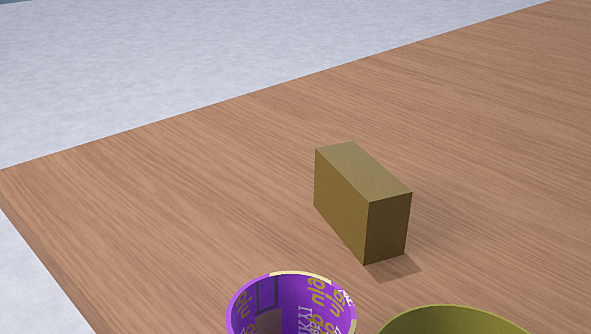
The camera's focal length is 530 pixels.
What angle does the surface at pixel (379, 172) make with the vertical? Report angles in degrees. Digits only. 90
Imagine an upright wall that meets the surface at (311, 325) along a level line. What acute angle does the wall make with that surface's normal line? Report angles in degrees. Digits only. 81
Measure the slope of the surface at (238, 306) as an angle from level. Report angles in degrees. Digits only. 86
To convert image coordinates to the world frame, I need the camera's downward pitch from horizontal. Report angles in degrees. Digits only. 29
